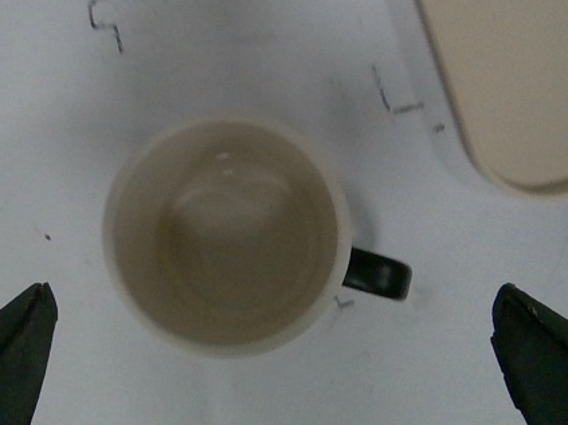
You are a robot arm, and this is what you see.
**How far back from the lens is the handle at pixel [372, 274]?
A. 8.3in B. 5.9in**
A

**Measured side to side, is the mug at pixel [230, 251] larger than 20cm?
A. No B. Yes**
A

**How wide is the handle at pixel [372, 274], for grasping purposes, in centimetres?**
1.5cm.

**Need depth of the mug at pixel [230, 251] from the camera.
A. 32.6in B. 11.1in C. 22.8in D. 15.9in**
B

